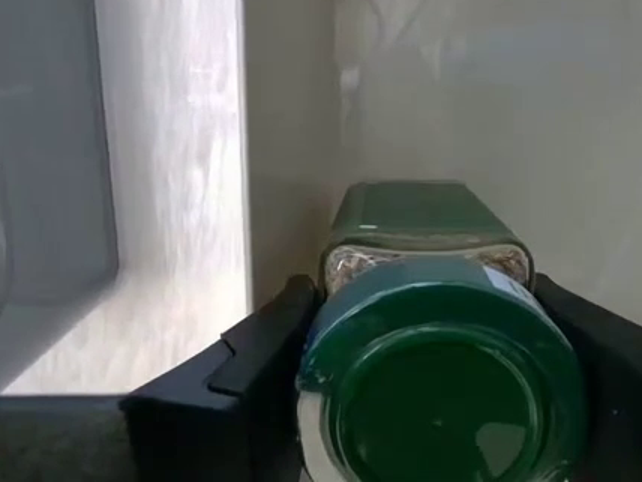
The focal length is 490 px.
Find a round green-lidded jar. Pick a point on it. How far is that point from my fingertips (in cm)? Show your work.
Where the fingertips would meet: at (418, 302), depth ≈ 11.0 cm
Round green-lidded jar: at (444, 394), depth ≈ 6.4 cm
Ahead = object depth − fingertip depth = 6.4 − 11.0 = -4.6 cm
Right of the fingertips ≈ -0.1 cm
Down from the fingertips ≈ 0.4 cm
Total distance = √(ahead² + right² + down²) = √((-4.6)² + (-0.1)² + 0.4²) = 4.6 cm
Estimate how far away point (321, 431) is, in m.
0.07
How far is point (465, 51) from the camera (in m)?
0.17
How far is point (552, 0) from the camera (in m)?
0.16
